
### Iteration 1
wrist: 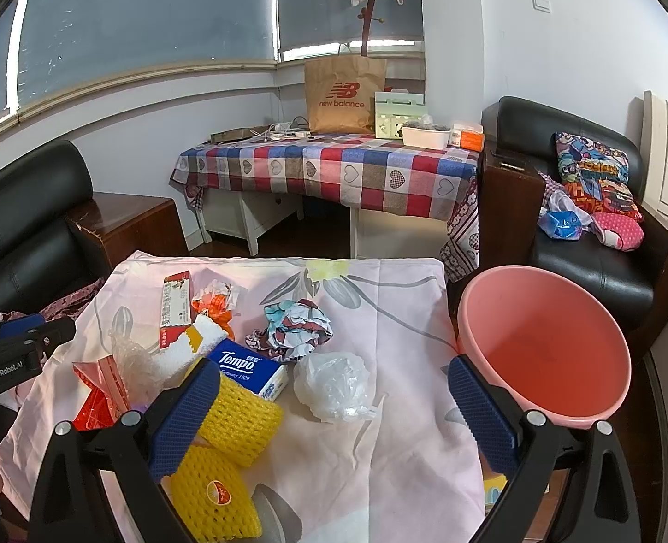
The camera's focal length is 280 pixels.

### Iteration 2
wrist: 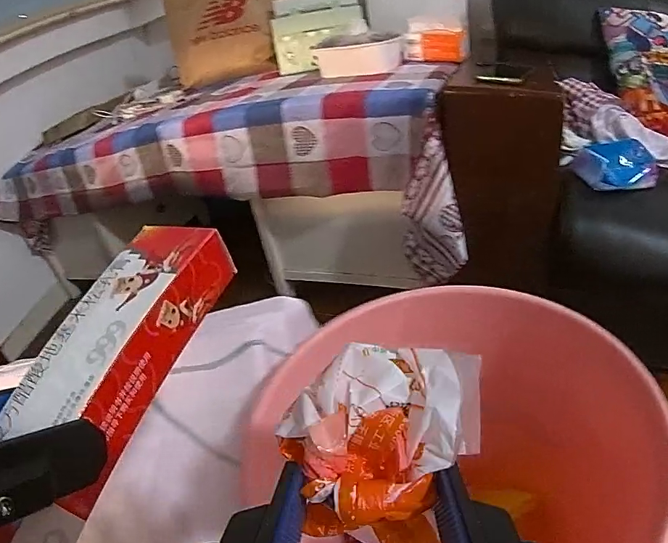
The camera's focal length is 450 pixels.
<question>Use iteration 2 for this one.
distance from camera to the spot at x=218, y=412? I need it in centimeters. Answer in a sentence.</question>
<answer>The spot at x=218, y=412 sits 27.0cm from the camera.</answer>
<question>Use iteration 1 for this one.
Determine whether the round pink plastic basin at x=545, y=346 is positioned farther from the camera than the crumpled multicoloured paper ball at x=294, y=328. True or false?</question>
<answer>true</answer>
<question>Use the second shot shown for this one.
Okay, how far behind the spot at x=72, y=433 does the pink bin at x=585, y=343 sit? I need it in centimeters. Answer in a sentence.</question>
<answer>How much farther the pink bin at x=585, y=343 is than the spot at x=72, y=433 from the camera: 14.1cm.</answer>
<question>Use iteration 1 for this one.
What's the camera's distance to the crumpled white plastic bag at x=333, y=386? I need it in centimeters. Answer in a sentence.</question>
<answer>The distance between the lens and the crumpled white plastic bag at x=333, y=386 is 18.9cm.</answer>
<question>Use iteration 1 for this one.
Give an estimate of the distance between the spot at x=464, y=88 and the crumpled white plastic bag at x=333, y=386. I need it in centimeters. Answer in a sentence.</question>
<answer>A string stretched from the spot at x=464, y=88 to the crumpled white plastic bag at x=333, y=386 would measure 136.7cm.</answer>
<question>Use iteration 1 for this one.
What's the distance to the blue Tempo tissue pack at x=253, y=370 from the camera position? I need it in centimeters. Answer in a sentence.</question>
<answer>Measured from the camera, the blue Tempo tissue pack at x=253, y=370 is 22.1cm away.</answer>
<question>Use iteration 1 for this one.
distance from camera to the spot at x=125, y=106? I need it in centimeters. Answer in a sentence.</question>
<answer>The distance between the lens and the spot at x=125, y=106 is 80.3cm.</answer>
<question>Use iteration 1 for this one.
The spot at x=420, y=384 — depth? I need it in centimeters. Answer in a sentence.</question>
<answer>Looking through the camera, the spot at x=420, y=384 is about 22.8cm away.</answer>
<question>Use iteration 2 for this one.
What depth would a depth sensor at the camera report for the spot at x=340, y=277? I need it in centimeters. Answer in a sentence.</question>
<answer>The spot at x=340, y=277 appears at a camera distance of 104.0cm.</answer>
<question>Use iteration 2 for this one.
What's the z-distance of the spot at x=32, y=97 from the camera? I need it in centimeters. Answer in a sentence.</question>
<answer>The spot at x=32, y=97 sits 119.8cm from the camera.</answer>
